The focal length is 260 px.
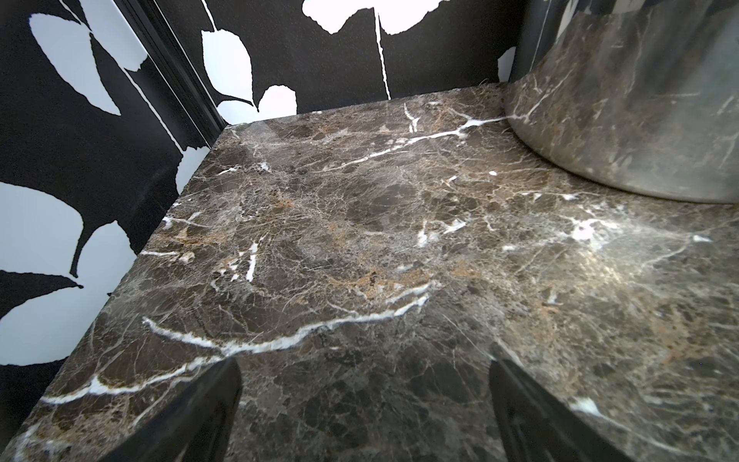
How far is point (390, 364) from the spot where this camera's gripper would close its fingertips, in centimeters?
6.8

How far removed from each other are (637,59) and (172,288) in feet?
1.22

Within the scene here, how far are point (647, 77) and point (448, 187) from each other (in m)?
0.14

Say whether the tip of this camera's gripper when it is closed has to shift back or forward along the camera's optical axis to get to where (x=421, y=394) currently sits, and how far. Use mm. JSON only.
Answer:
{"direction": "forward", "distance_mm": 48}

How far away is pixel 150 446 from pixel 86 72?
383 millimetres

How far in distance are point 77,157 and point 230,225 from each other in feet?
0.55

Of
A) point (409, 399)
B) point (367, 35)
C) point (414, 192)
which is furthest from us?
point (367, 35)

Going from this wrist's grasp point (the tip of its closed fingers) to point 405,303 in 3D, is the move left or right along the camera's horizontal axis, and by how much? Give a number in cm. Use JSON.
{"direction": "right", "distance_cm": 2.9}

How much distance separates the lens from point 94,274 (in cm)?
26.4

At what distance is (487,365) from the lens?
0.15m

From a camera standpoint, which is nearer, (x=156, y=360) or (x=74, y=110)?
(x=156, y=360)

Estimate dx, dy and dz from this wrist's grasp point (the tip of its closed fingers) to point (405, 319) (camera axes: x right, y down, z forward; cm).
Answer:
(2.8, 0.8, 7.5)

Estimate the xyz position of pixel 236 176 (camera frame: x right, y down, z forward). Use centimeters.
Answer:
(-15.3, -5.3, 31.3)

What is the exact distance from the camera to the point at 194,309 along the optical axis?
20.3cm

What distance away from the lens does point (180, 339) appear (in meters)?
0.19

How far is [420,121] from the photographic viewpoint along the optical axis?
0.32 meters

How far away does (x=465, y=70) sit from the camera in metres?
0.37

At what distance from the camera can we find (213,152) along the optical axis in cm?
36.0

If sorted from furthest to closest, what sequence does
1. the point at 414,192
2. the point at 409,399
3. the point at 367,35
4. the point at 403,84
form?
the point at 403,84 → the point at 367,35 → the point at 414,192 → the point at 409,399

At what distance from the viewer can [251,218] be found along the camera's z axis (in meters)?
0.26

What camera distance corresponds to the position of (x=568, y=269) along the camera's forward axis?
17.2 cm

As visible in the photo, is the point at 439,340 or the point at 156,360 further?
the point at 156,360

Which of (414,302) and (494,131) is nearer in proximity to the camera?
(414,302)

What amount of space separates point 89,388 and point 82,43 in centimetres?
32.0

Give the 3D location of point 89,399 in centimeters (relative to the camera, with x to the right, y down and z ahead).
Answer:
(-18.2, 10.9, 17.1)

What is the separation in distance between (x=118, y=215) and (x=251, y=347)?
248 millimetres

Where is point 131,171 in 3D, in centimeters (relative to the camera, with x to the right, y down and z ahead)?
(-28.0, -5.9, 31.2)
